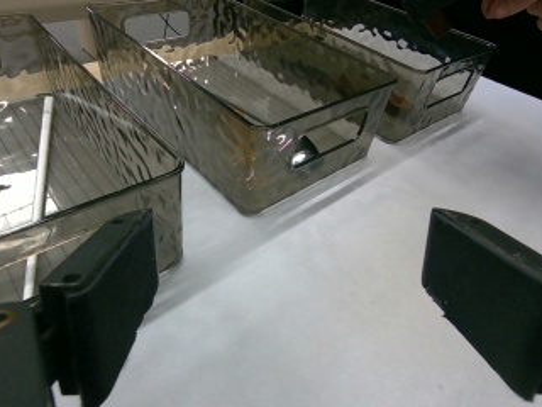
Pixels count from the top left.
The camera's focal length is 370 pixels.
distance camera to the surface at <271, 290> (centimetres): 22.7
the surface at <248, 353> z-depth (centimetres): 19.6
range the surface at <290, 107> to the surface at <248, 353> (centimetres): 27.3
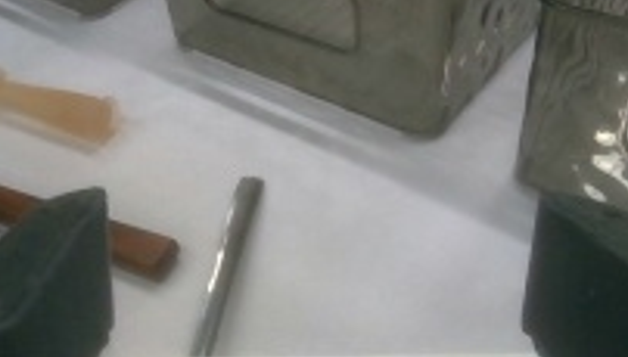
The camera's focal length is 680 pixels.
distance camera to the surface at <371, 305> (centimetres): 22.4
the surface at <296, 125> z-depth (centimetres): 29.2
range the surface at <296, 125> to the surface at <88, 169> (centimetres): 9.1
